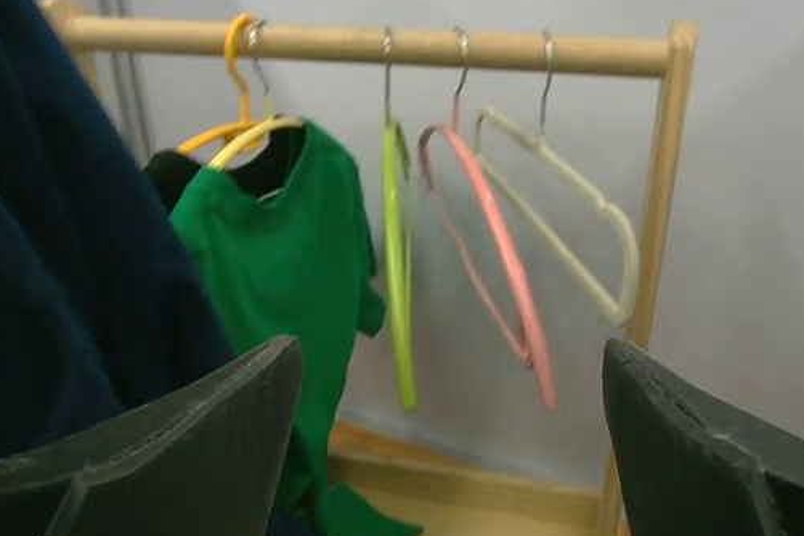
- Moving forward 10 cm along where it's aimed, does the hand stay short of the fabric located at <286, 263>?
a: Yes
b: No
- a
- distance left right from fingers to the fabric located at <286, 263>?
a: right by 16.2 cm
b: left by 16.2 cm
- b
